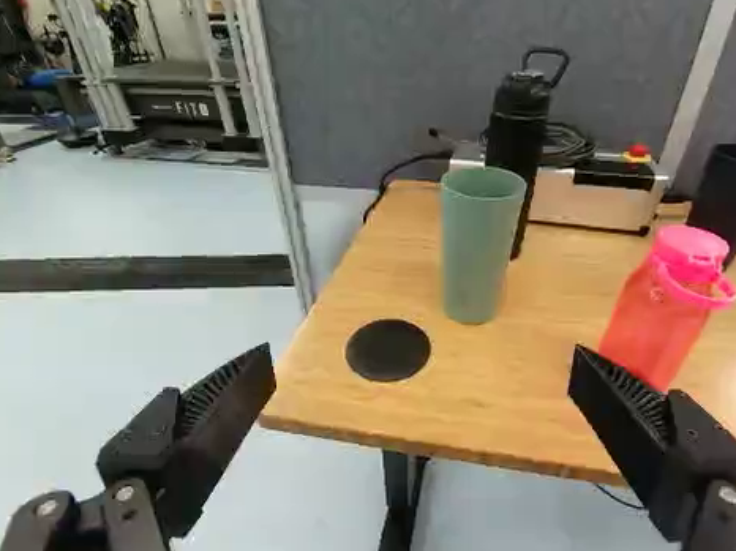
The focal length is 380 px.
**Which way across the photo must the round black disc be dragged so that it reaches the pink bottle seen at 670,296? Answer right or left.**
Right

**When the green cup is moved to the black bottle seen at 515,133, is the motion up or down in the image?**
Up

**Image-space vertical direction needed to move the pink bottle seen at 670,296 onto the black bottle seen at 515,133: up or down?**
Up

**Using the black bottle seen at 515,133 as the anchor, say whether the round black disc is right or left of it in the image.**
Left

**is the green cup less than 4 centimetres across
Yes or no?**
No

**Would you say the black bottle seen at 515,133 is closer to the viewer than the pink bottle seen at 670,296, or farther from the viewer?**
Farther

